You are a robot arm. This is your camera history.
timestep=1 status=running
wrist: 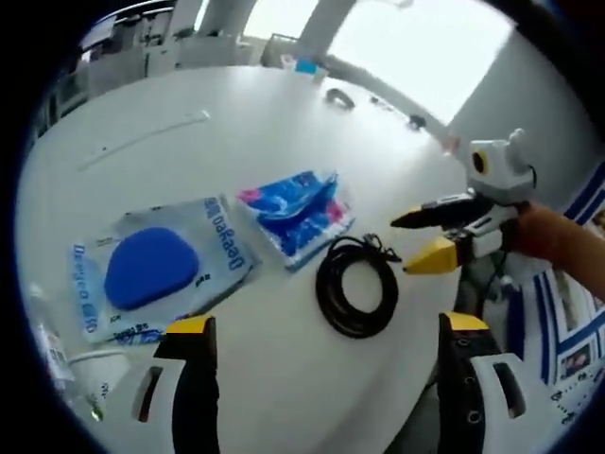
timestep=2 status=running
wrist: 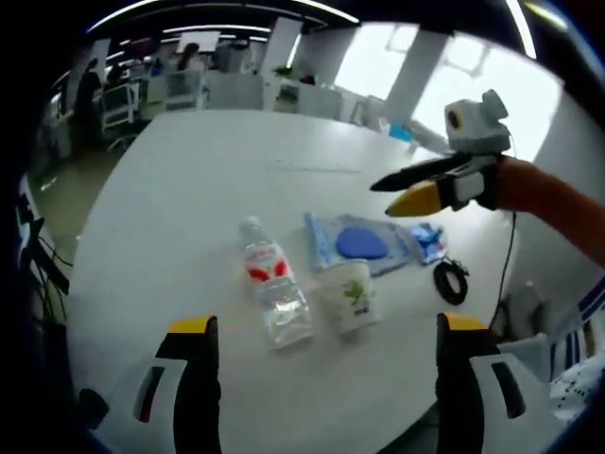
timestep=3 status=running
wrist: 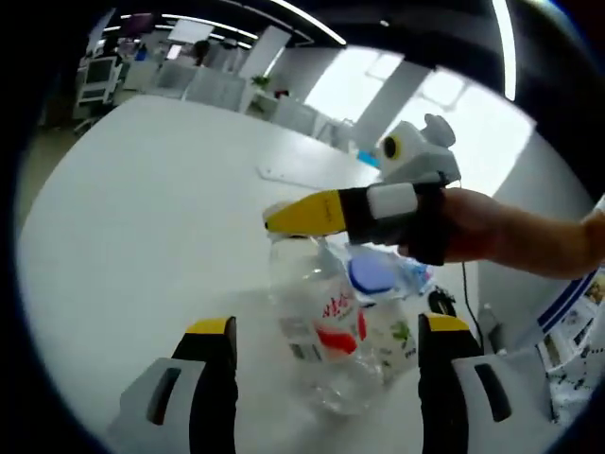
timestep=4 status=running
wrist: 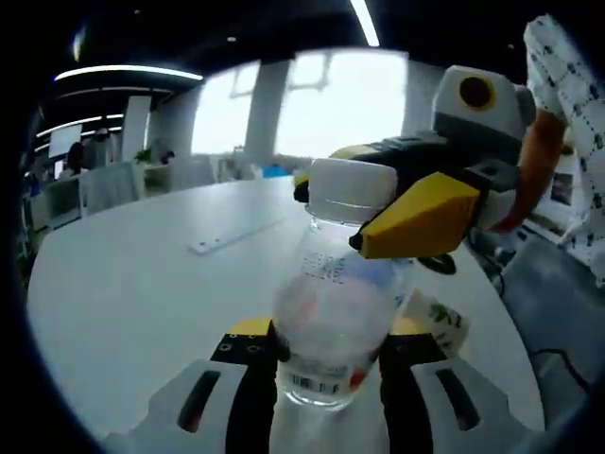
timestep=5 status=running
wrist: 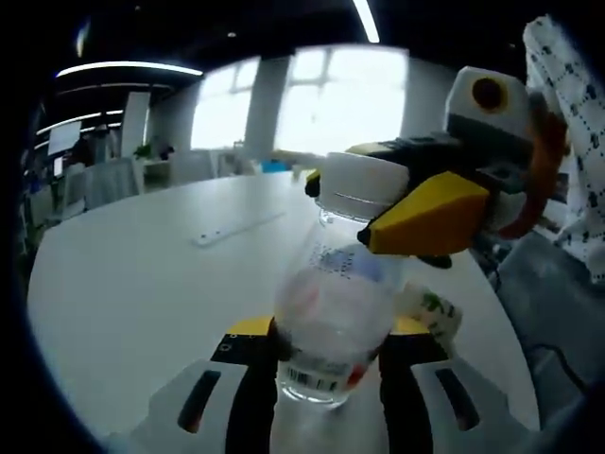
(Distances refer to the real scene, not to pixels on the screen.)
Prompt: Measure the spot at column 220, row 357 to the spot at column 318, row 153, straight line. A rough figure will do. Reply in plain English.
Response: Straight-line distance, the spot at column 220, row 357 to the spot at column 318, row 153: 108 inches.

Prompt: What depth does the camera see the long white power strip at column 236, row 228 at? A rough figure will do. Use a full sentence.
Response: Looking through the camera, the long white power strip at column 236, row 228 is about 16 inches away.

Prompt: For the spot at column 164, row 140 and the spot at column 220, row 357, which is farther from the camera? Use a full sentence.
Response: Between the spot at column 164, row 140 and the spot at column 220, row 357, the more distant from the lens is the spot at column 164, row 140.

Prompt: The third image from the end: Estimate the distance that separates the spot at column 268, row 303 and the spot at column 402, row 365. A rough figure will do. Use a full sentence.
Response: Taking depth into account, the spot at column 268, row 303 and the spot at column 402, row 365 are 6 inches apart.

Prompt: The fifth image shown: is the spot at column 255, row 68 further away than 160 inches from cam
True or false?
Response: False.

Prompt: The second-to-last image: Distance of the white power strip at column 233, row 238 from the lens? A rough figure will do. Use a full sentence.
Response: The camera sees the white power strip at column 233, row 238 at a depth of 15 inches.

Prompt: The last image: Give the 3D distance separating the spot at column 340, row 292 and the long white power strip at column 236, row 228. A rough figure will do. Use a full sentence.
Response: The vector from the spot at column 340, row 292 to the long white power strip at column 236, row 228 has a length of 16 inches.

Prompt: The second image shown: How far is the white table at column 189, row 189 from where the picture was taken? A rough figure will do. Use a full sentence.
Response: The distance between the lens and the white table at column 189, row 189 is 13 inches.

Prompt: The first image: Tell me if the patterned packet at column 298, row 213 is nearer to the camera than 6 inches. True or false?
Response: False.

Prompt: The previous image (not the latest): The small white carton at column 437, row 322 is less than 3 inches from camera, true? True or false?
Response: False.

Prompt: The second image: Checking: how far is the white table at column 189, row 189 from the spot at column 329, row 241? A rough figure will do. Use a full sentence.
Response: distance from the white table at column 189, row 189 to the spot at column 329, row 241 is roughly 12 inches

